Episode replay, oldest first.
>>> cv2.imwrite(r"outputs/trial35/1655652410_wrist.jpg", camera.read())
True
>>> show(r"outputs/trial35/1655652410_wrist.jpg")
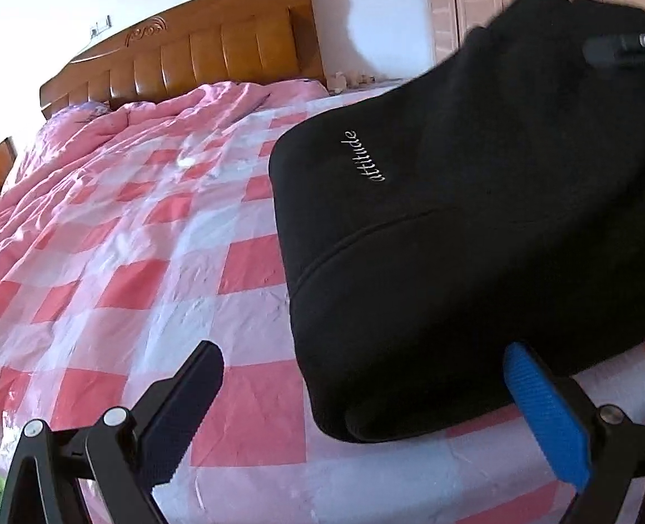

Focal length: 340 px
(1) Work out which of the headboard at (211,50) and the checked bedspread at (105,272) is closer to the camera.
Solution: checked bedspread
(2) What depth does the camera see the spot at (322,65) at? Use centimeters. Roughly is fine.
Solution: 157
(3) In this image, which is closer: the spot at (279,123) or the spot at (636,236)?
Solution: spot at (636,236)
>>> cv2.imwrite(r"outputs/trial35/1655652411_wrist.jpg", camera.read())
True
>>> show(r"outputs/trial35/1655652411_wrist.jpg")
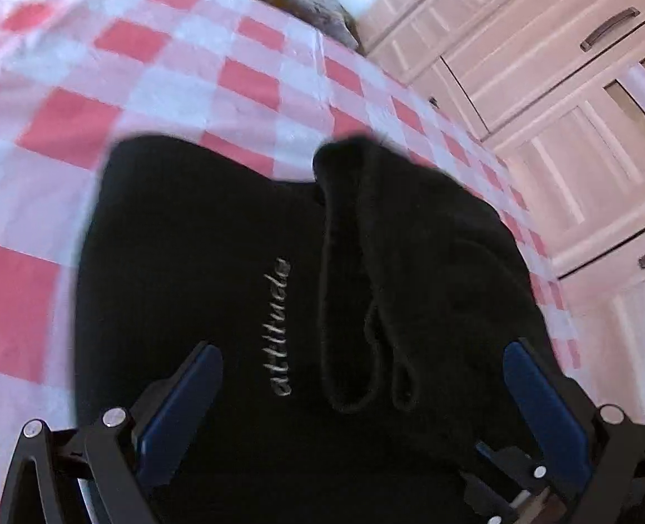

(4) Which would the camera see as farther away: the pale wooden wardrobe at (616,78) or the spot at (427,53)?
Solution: spot at (427,53)
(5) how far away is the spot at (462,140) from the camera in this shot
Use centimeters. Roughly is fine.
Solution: 53
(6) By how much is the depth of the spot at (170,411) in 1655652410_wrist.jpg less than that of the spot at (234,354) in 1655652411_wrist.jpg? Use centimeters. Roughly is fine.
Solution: 6
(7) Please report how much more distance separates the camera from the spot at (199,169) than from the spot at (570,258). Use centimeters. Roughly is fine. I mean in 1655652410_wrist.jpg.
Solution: 31
